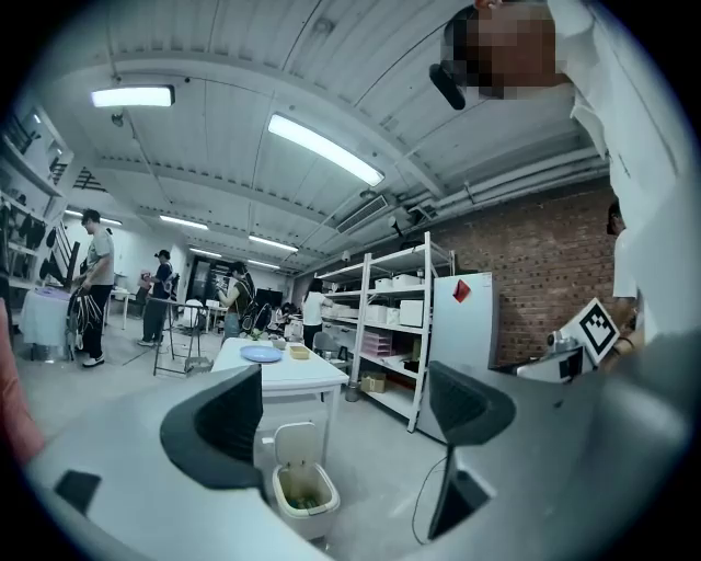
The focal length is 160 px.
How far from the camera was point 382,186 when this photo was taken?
222.0cm

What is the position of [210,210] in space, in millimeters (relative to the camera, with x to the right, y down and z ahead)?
(-3276, -1700, 3081)

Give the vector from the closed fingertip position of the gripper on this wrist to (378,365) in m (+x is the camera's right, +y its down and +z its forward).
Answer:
(0.467, 1.275, 2.339)

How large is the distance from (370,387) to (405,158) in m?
2.67

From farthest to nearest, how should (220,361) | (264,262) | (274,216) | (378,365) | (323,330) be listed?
(264,262) → (274,216) → (323,330) → (378,365) → (220,361)

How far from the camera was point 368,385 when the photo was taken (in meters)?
1.84

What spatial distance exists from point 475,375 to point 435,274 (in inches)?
40.67

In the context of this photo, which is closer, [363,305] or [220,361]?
[220,361]

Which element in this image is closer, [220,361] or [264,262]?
[220,361]

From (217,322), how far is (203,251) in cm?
242.1

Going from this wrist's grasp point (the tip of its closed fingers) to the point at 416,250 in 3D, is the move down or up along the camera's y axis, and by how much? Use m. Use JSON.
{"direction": "up", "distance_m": 0.406}

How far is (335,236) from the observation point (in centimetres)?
404.0

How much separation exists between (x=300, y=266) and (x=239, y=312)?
3.96 m

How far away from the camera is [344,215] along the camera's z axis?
311.8cm

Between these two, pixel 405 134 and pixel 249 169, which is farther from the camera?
pixel 249 169

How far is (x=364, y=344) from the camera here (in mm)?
2150

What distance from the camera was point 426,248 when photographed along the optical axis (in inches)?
63.64

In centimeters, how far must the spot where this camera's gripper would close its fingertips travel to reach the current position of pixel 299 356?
100.1

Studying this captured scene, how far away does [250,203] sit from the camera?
2.86 meters

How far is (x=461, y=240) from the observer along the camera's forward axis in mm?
1930

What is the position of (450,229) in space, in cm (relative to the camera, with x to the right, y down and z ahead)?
(146.1, -75.5, 208.9)

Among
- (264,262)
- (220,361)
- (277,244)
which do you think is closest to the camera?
(220,361)

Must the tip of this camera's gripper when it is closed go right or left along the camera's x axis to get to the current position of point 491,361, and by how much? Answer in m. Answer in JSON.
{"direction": "right", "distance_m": 1.231}

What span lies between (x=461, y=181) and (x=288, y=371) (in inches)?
110.22

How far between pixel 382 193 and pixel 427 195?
69.2 cm

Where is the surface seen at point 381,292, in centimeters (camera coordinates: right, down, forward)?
(42.8, 12.8, 210.6)

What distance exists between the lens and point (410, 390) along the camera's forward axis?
6.170ft
